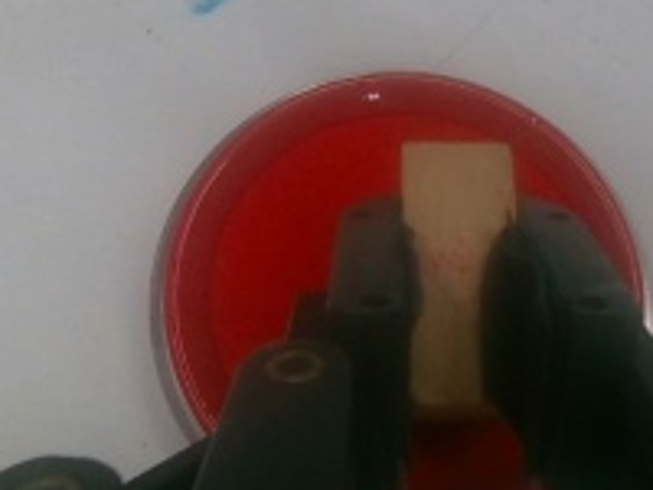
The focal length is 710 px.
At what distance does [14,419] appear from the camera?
12.1 cm

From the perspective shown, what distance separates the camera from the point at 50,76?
14.3 centimetres

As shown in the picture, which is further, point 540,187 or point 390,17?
point 390,17

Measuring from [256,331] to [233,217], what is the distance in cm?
1.9

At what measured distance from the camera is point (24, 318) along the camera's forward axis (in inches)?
5.00

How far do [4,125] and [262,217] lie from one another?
0.190ft

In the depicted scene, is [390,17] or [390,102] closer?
[390,102]

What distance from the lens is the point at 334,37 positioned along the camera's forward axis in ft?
0.475

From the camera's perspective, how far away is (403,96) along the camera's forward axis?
0.123 m

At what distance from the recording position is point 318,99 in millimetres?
121

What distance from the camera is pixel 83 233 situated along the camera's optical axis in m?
0.132

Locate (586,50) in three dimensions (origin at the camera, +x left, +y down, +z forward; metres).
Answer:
(-0.054, -0.040, 0.143)

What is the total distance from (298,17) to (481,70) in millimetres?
39

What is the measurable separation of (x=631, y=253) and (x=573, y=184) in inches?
0.59

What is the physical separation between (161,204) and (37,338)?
31 mm

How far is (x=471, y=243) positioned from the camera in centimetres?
9.4

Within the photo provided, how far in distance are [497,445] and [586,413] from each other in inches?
0.70

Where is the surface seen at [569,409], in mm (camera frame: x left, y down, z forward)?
(-27, 18, 75)

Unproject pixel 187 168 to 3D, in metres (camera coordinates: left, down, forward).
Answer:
(0.026, -0.014, 0.136)

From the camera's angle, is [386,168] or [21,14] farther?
[21,14]

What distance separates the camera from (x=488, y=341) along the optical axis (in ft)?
0.299
